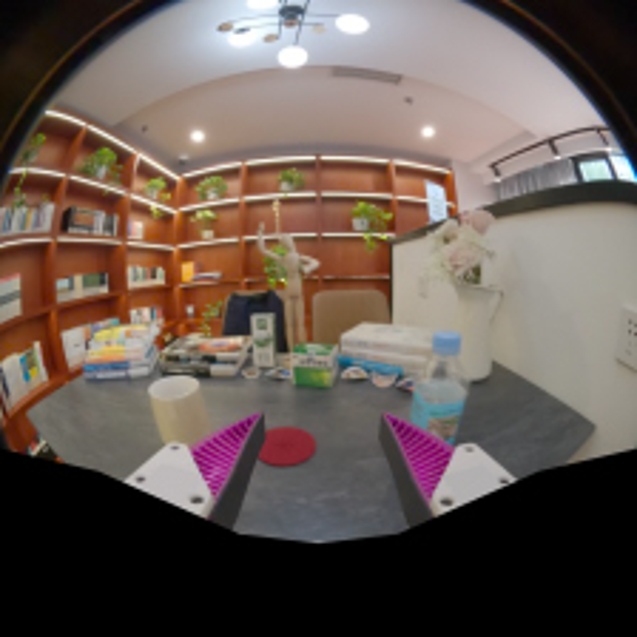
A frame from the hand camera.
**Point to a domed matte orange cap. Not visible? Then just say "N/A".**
N/A

**please estimate depth for the flat red disc
Round it. Spell it out. Not visible? Then just say "N/A".**
thirty-one centimetres

**Give the pixel coordinates of the blue cap. Not visible? Then just say "N/A".**
(447, 345)

**What's the camera depth reading for the small green carton at (314, 371)? Round it. Spell it out. Not visible? Then just say "N/A".**
fifty centimetres

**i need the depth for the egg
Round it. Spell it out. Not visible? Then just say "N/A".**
N/A

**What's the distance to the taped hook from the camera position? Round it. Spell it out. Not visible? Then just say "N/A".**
N/A

**Between the surface at (234, 396) and the surface at (260, 183), which is at greater depth?**
the surface at (260, 183)

